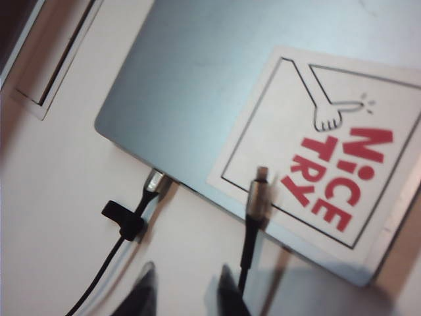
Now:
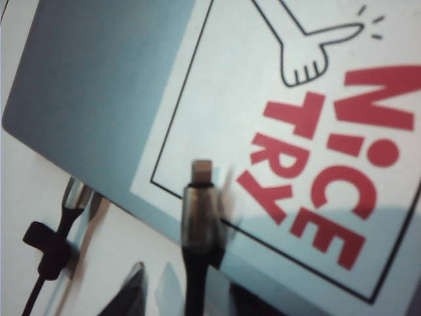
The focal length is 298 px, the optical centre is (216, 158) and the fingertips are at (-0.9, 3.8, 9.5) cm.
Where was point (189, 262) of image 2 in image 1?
[250, 224]
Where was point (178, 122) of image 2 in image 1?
[244, 142]
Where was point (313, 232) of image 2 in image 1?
[324, 212]
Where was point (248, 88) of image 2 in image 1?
[293, 128]
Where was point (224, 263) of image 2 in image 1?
[268, 227]
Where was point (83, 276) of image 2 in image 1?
[150, 242]
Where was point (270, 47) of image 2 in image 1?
[308, 107]
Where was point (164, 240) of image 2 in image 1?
[226, 218]
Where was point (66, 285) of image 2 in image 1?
[135, 247]
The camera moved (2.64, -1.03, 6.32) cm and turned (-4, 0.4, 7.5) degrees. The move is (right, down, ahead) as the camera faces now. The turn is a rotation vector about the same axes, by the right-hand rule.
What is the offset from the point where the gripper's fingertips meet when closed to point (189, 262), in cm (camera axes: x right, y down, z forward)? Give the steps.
Same point in image 1: (250, 224)
Lens distortion: small
With the camera's turn undone = (250, 224) rotated by (4, -0.4, -7.5) degrees = (254, 198)
Disparity in x = 254 - 189 = 65 px
Pixels from centre = 254 - 216 = 38 px
Depth = (focal length * move right - pixels from centre * move ahead) / disparity = (298 * 2.64 - 38 * 6.32) / 65 = (786.72 - 240.16) / 65 = 546.56 / 65 = 8.4 cm
Right of the camera = (x - centre x) * depth / focal length = (189 - 216) * 8.4 / 298 = -0.8 cm
Down from the camera = (y - centre y) * depth / focal length = (262 - 158) * 8.4 / 298 = 2.9 cm
Offset = (right, down, depth) - fingertips = (-0.8, 2.9, 8.4) - (-0.9, 3.8, 9.5) = (0.1, -0.9, -1.1) cm
Between the fingers? maybe
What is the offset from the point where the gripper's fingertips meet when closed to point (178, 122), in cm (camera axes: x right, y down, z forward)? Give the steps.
Same point in image 1: (244, 142)
Lens distortion: small
With the camera's turn undone = (244, 142) rotated by (4, -0.4, -7.5) degrees = (238, 118)
Disparity in x = 238 - 178 = 60 px
Pixels from centre = 238 - 216 = 22 px
Depth = (focal length * move right - pixels from centre * move ahead) / disparity = (298 * 2.64 - 22 * 6.32) / 60 = (786.72 - 139.04) / 60 = 647.68 / 60 = 10.8 cm
Right of the camera = (x - centre x) * depth / focal length = (178 - 216) * 10.8 / 298 = -1.4 cm
Down from the camera = (y - centre y) * depth / focal length = (122 - 158) * 10.8 / 298 = -1.3 cm
Offset = (right, down, depth) - fingertips = (-1.4, -1.3, 10.8) - (-0.9, 3.8, 9.5) = (-0.5, -5.1, 1.3) cm
Between the fingers? no
